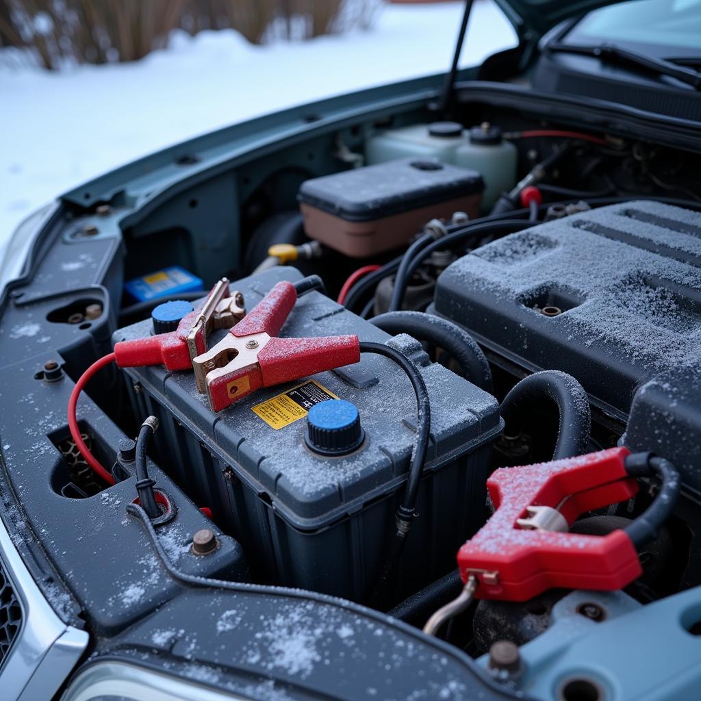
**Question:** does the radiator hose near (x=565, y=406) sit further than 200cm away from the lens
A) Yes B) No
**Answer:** B

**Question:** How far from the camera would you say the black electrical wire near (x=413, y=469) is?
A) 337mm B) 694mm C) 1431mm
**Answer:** B

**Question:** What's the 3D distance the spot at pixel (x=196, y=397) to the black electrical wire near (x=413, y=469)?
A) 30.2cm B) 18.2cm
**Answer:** B

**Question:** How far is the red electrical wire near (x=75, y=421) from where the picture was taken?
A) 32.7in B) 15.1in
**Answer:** A

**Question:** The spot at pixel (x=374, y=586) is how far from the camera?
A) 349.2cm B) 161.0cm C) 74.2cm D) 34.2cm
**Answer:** C

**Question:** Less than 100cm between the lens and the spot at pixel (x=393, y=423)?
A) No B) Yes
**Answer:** B

